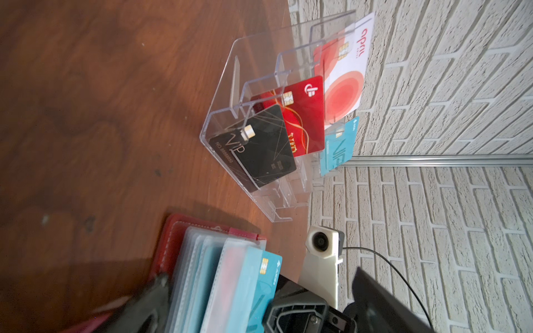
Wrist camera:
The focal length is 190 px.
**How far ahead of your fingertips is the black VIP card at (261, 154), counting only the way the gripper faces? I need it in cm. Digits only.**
9

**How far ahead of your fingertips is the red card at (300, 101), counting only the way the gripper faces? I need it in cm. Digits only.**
9

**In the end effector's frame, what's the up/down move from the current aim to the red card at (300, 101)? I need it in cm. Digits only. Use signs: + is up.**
7

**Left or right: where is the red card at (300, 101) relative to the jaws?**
right

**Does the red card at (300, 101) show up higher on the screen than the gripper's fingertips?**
yes

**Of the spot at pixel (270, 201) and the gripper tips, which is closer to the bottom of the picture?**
the gripper tips

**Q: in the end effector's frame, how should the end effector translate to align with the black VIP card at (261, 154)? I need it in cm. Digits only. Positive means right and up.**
[0, 3]

